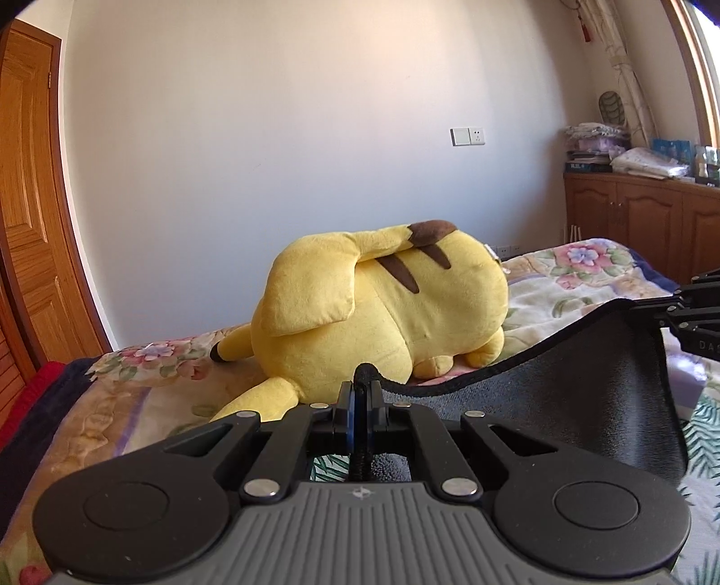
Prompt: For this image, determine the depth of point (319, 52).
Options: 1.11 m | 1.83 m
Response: 1.11 m

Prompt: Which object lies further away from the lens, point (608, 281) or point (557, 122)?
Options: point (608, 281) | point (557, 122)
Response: point (557, 122)

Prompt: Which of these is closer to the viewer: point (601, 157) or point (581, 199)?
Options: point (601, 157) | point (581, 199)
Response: point (601, 157)

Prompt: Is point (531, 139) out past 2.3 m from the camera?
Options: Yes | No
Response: No

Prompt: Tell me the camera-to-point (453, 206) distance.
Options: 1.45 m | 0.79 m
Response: 1.45 m

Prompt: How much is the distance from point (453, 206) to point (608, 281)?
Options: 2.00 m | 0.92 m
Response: 0.92 m

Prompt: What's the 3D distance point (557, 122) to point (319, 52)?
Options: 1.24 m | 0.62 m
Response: 1.24 m

